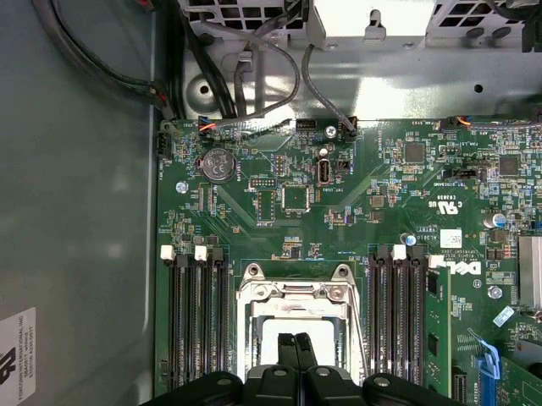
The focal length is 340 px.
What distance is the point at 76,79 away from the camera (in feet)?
0.45

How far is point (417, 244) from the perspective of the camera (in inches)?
8.11

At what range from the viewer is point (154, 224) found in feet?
0.70

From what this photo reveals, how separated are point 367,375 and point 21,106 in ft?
0.71

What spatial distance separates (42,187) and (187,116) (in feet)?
0.42

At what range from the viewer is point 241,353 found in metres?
0.21

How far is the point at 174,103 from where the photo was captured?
0.748 feet

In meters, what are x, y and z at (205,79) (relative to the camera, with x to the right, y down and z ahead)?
(-0.044, -0.088, 0.230)

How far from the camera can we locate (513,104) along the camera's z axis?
0.22 metres

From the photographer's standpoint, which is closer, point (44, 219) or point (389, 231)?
point (44, 219)

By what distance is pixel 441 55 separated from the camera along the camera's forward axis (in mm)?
223

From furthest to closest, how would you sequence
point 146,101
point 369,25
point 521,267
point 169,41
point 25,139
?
point 169,41, point 521,267, point 146,101, point 369,25, point 25,139

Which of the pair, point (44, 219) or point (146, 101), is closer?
point (44, 219)

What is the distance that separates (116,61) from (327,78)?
0.430 ft

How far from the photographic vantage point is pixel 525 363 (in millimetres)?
174

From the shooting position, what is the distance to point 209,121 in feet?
0.65

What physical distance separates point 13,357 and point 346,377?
4.21 inches

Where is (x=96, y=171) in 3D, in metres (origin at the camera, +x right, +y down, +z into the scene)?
(-0.079, -0.017, 0.152)

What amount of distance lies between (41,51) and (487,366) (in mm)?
267

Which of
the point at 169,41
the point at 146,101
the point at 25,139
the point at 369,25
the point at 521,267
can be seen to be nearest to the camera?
the point at 25,139

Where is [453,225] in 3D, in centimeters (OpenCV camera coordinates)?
(11.3, 1.1, 20.6)

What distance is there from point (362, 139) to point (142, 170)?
0.14 metres

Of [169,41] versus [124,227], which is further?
[169,41]
